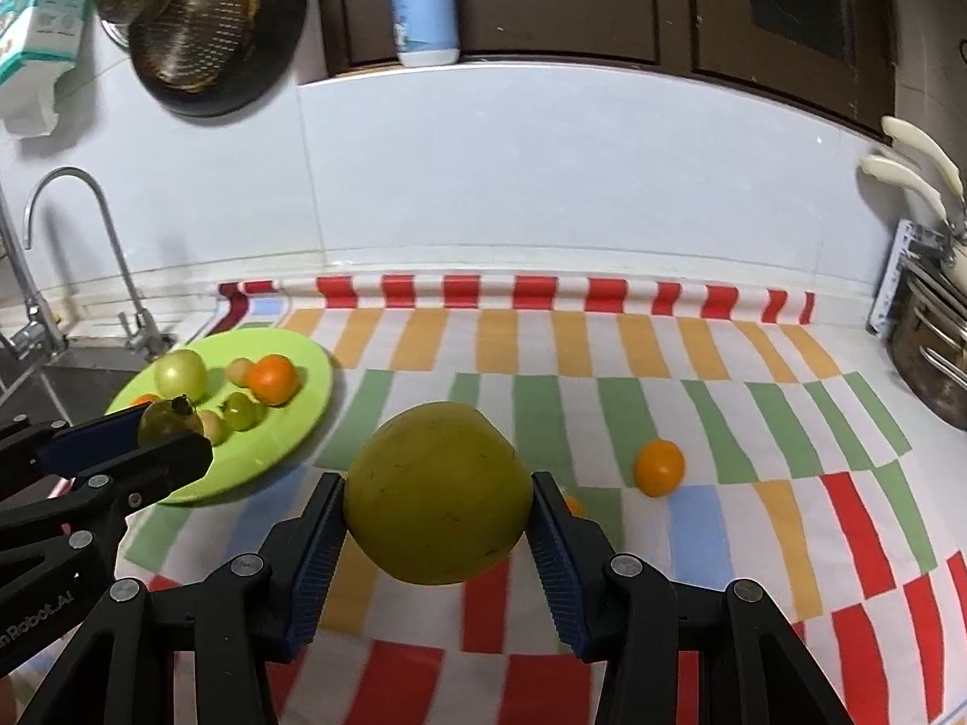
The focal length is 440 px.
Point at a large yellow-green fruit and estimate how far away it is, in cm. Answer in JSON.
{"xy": [438, 492], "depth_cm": 9.6}
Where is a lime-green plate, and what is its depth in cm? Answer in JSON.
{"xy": [254, 451], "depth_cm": 28.9}
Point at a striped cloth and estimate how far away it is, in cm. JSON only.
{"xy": [419, 690], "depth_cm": 16.6}
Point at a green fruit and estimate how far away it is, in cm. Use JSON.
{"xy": [179, 374], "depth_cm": 32.5}
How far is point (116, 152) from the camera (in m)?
0.406
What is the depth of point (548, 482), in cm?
11.0
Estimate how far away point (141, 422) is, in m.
0.139
